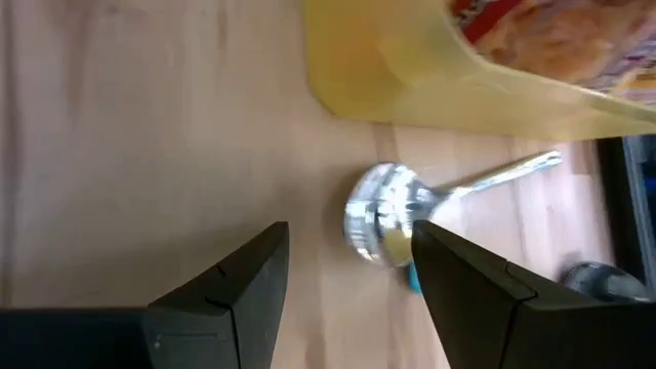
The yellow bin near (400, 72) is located 53 mm from the end effector's fingertips.
